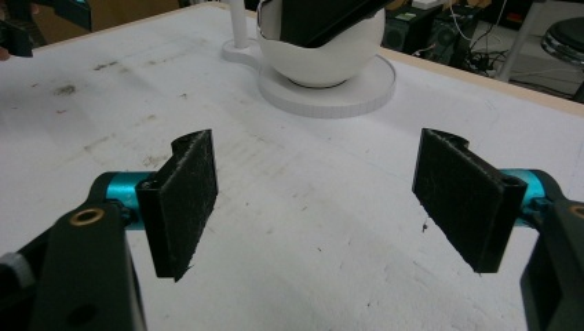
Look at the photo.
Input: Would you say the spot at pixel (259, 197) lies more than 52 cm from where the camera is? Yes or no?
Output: no
